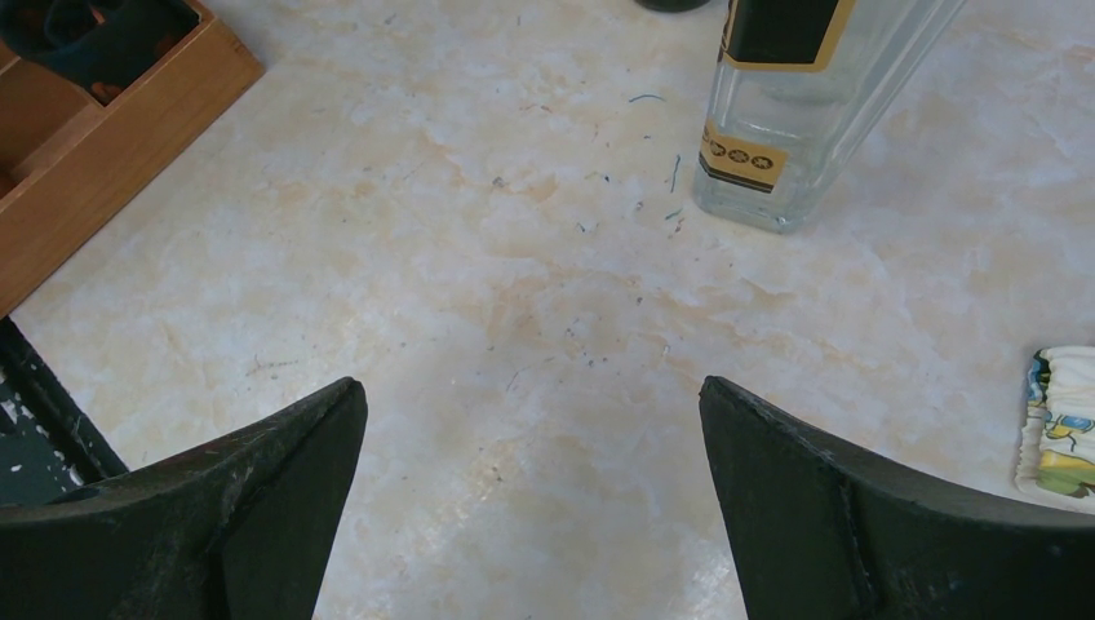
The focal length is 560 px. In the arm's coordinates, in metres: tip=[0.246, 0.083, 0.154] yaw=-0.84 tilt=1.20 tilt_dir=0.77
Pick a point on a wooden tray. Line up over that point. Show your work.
Wooden tray: at (85, 151)
Where the gripper would land: (570, 445)
Error right in the picture ≈ -0.283 m
Error up in the picture ≈ 0.169 m
Picture right, in the arm's axes = (cos(yaw), sin(yaw)) = (cos(-0.84), sin(-0.84)) = (0.667, -0.745)
Picture up, in the arm's axes = (-sin(yaw), cos(yaw)) = (0.745, 0.667)
Move = error right × picture right + error up × picture up = -0.283 × (0.667, -0.745) + 0.169 × (0.745, 0.667) = (-0.063, 0.324) m
Goal = tip + move = (0.246, 0.083) + (-0.063, 0.324) = (0.183, 0.407) m
Distance to move = √((-0.063)² + 0.324²) = 0.330 m
Lined up already (within 0.02 m)? 0.330 ≥ 0.02, so no
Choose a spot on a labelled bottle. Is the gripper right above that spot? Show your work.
Labelled bottle: at (819, 57)
Where the gripper would land: (570, 445)
Error right in the picture ≈ 0.095 m
Error up in the picture ≈ 0.114 m
Picture right, in the arm's axes = (cos(yaw), sin(yaw)) = (cos(-0.84), sin(-0.84)) = (0.667, -0.745)
Picture up, in the arm's axes = (-sin(yaw), cos(yaw)) = (0.745, 0.667)
Move = error right × picture right + error up × picture up = 0.095 × (0.667, -0.745) + 0.114 × (0.745, 0.667) = (0.148, 0.005) m
Goal = tip + move = (0.246, 0.083) + (0.148, 0.005) = (0.394, 0.088) m
Distance to move = √(0.148² + 0.005²) = 0.148 m
Lined up (within 0.02 m)? 0.148 ≥ 0.02, so no
